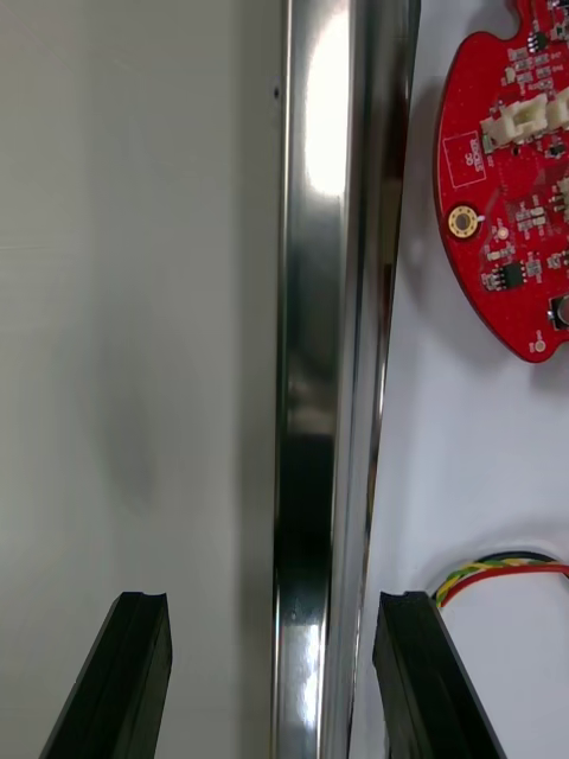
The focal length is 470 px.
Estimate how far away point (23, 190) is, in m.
0.105
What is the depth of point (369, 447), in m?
0.108
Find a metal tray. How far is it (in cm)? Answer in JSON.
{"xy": [320, 355], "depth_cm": 8.2}
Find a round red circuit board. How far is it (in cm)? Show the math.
Position in the image: (510, 179)
Opposite edges: (500, 38), (500, 340)
Apparent span = 340 - 38 = 302 px
Real span ~ 5.7 cm
Depth = focal length * real span / apparent span = 470 * 5.7 / 302 = 8.9 cm
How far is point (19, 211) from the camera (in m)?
0.106
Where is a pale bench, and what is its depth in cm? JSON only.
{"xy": [132, 295], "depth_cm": 11.0}
